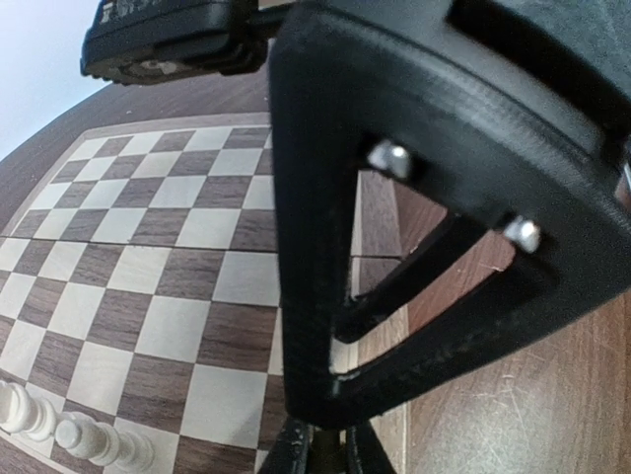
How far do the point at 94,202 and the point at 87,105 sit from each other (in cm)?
31.8

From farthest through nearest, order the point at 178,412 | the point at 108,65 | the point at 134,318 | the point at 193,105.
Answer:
the point at 193,105
the point at 134,318
the point at 178,412
the point at 108,65

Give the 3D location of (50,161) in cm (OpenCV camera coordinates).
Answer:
(-30.7, -9.6, 27.8)

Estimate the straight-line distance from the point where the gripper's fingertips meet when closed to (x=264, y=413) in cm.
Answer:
3.0

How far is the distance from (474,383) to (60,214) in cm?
27.3

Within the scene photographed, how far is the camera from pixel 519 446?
11.5 cm

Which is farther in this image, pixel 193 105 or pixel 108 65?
pixel 193 105

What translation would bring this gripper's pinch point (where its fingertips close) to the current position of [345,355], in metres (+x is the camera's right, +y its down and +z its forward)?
(0.007, -0.011, 0.032)

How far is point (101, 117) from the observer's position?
0.333m

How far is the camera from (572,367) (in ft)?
0.447

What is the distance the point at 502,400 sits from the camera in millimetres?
131

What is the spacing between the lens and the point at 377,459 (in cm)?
6.3

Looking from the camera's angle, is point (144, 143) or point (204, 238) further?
point (144, 143)

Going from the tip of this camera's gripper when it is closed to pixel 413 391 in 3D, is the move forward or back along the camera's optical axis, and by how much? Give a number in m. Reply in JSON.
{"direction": "back", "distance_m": 0.031}

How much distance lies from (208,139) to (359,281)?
15.9 centimetres

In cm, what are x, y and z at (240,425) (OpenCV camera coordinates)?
(-3.1, 6.5, 10.7)

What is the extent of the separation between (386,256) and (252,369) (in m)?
0.079

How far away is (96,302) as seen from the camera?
13.9cm

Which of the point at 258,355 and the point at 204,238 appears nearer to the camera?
the point at 258,355

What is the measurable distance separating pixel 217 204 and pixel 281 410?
117mm

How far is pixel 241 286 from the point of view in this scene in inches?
5.73

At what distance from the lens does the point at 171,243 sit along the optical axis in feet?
0.532

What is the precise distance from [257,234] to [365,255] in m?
0.055

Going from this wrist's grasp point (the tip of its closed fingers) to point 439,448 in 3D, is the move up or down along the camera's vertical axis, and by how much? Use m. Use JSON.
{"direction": "down", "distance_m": 0.034}

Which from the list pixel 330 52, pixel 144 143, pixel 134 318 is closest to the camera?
pixel 330 52

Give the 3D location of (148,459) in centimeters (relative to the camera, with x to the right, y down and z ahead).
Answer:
(-6.5, 7.8, 9.4)

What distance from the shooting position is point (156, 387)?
0.115m
